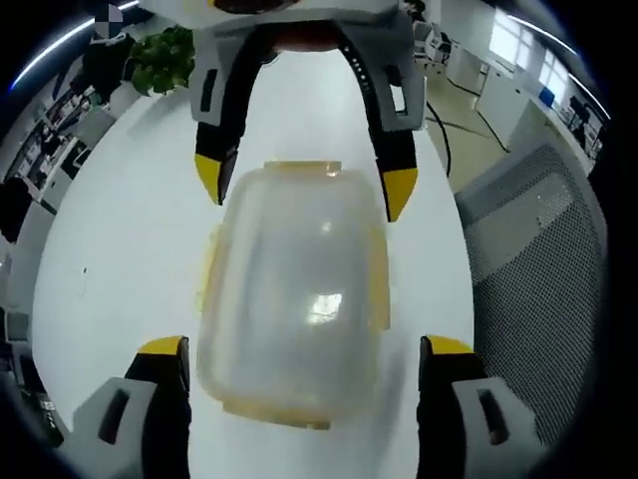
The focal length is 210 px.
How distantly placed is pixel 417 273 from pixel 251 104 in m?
0.434

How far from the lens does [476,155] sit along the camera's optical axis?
4.426 ft

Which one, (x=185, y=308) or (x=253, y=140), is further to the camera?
(x=253, y=140)

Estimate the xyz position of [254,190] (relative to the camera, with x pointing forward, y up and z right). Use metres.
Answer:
(0.252, 0.064, -0.075)

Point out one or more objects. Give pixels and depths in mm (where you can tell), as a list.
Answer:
- table [120, 239]
- container [292, 299]: 190 mm

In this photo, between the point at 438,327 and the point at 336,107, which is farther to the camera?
the point at 336,107

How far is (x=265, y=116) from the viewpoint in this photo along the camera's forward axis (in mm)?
331

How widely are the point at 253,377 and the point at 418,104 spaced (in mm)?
232

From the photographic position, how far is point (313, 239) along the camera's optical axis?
0.709 ft

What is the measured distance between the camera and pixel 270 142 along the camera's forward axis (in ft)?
0.959

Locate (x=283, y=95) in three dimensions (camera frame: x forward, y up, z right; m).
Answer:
(0.368, 0.309, -0.066)

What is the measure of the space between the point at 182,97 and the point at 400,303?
806 mm

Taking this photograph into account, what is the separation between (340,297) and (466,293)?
0.136m

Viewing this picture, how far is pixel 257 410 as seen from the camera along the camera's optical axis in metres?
0.143

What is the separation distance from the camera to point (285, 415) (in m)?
0.141

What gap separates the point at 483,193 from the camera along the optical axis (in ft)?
0.627

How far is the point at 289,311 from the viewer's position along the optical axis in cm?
18.5

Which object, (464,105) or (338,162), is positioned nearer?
(338,162)
